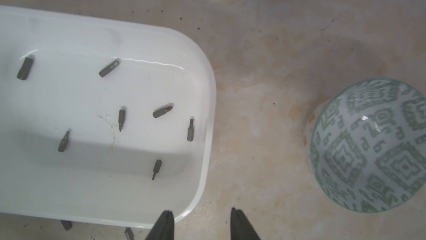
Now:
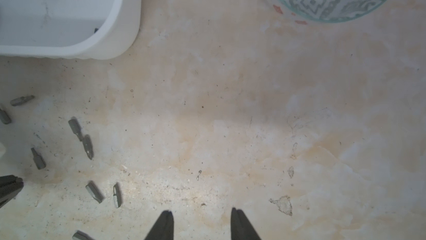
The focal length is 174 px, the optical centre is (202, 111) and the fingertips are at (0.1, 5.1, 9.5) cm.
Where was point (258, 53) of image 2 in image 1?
[291, 186]
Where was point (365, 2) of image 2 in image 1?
[387, 188]
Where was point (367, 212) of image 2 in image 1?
out of view
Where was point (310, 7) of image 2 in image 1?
[340, 164]
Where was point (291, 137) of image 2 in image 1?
out of view
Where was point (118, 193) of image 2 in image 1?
out of view
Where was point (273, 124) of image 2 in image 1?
out of view
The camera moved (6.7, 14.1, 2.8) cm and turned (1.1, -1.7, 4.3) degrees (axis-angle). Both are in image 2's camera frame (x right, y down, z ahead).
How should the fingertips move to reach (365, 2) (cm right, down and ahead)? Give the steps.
Match in image 1: (387, 188)
Lens distortion: small, but non-square pixels can throw off triangulation
Estimated depth ≈ 13.6 cm
Right of the camera ≈ 12.8 cm
Down from the camera ≈ -8.0 cm
Offset = (right, down, depth) − fingertips = (12.8, -8.0, 13.6) − (0.1, 5.1, 9.5) = (12.7, -13.1, 4.1) cm
Between the fingers? no
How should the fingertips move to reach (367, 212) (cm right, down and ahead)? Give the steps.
Match in image 1: out of view, so can't triangulate
Estimated depth ≈ 19.5 cm
Right of the camera ≈ 18.6 cm
Down from the camera ≈ 10.6 cm
Offset = (right, down, depth) − fingertips = (18.6, 10.6, 19.5) − (0.1, 5.1, 9.5) = (18.5, 5.5, 10.0) cm
Between the fingers? no
